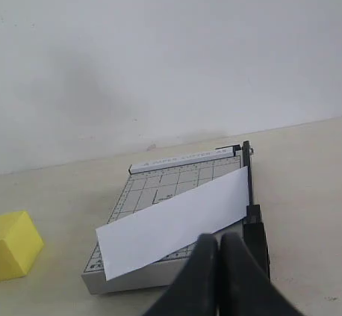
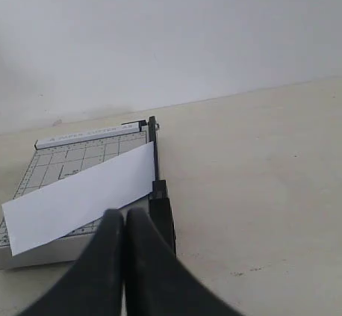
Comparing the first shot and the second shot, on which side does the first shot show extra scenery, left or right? left
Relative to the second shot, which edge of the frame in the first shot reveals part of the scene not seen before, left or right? left
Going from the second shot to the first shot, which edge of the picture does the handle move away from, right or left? left
